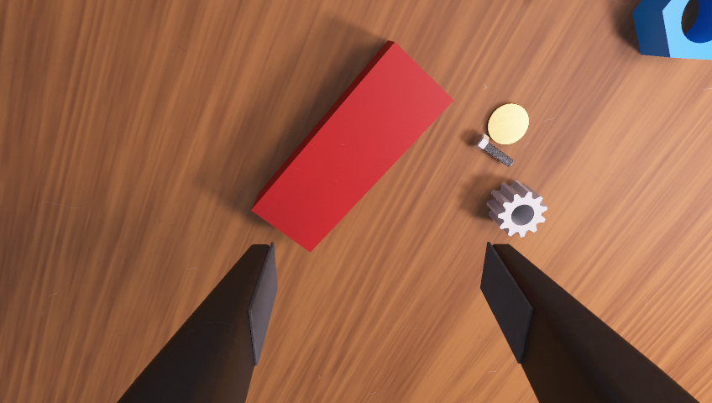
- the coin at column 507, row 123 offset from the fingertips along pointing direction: 11 centimetres
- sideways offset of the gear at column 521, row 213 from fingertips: Right: 9 centimetres
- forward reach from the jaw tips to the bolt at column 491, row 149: 11 centimetres
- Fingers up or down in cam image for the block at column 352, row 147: Up
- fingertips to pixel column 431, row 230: 13 centimetres
